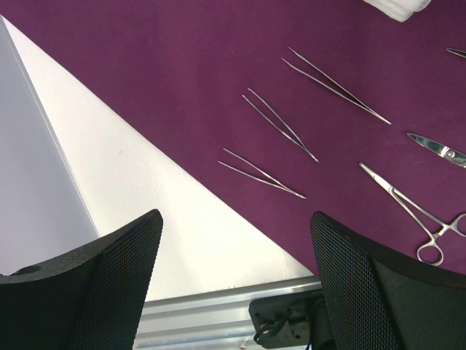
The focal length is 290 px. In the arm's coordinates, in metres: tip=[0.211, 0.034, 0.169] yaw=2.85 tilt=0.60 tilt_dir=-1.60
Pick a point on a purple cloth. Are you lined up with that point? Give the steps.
Purple cloth: at (172, 63)
Spot straight below the gripper: (264, 155)
Error right in the image ~ -0.095 m
Error up in the image ~ 0.091 m
Image right, in the arm's axes = (cos(yaw), sin(yaw)) = (cos(2.85), sin(2.85)) = (-0.958, 0.287)
Image up, in the arm's axes = (-sin(yaw), cos(yaw)) = (-0.287, -0.958)
Move = error right * image right + error up * image up = -0.095 * (-0.958, 0.287) + 0.091 * (-0.287, -0.958) = (0.065, -0.114) m
Goal = tip + move = (0.211, 0.034) + (0.065, -0.114) = (0.276, -0.080) m
Length of the move = sqrt(0.065**2 + (-0.114)**2) = 0.131 m
Lined up (within 0.02 m)? 0.131 >= 0.02, so no
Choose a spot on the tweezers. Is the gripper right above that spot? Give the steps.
Tweezers: at (279, 185)
Spot straight below the gripper: (264, 155)
Error right in the image ~ 0.016 m
Error up in the image ~ -0.033 m
Image right, in the arm's axes = (cos(yaw), sin(yaw)) = (cos(2.85), sin(2.85)) = (-0.958, 0.287)
Image up, in the arm's axes = (-sin(yaw), cos(yaw)) = (-0.287, -0.958)
Move = error right * image right + error up * image up = 0.016 * (-0.958, 0.287) + (-0.033) * (-0.287, -0.958) = (-0.006, 0.036) m
Goal = tip + move = (0.211, 0.034) + (-0.006, 0.036) = (0.205, 0.070) m
Length of the move = sqrt((-0.006)**2 + 0.036**2) = 0.036 m
Lined up (within 0.02 m)? 0.036 >= 0.02, so no
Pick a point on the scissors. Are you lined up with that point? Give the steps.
Scissors: at (394, 192)
Spot straight below the gripper: (264, 155)
Error right in the image ~ 0.133 m
Error up in the image ~ -0.034 m
Image right, in the arm's axes = (cos(yaw), sin(yaw)) = (cos(2.85), sin(2.85)) = (-0.958, 0.287)
Image up, in the arm's axes = (-sin(yaw), cos(yaw)) = (-0.287, -0.958)
Move = error right * image right + error up * image up = 0.133 * (-0.958, 0.287) + (-0.034) * (-0.287, -0.958) = (-0.118, 0.071) m
Goal = tip + move = (0.211, 0.034) + (-0.118, 0.071) = (0.093, 0.105) m
Length of the move = sqrt((-0.118)**2 + 0.071**2) = 0.138 m
Lined up (within 0.02 m)? 0.138 >= 0.02, so no
